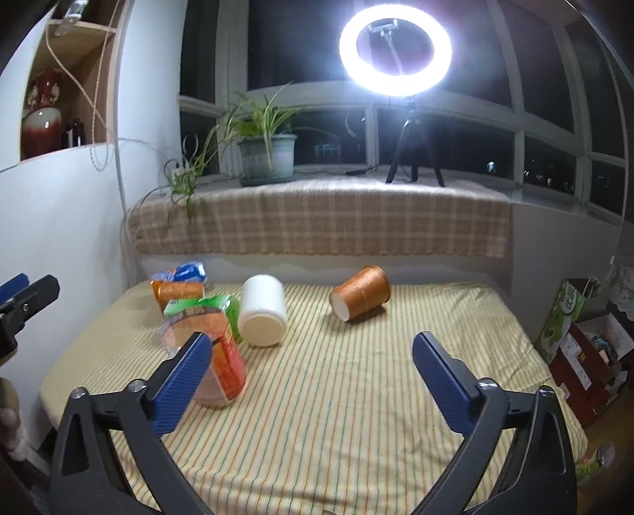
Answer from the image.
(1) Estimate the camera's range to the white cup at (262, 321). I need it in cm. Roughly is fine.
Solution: approximately 31cm
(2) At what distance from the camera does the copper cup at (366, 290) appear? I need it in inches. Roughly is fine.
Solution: approximately 15in
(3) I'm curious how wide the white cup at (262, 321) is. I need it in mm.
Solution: approximately 63mm
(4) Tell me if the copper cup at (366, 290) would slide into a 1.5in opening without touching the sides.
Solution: nope
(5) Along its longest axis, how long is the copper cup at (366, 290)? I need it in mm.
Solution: approximately 100mm
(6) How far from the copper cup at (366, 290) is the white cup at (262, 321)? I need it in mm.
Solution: approximately 163mm
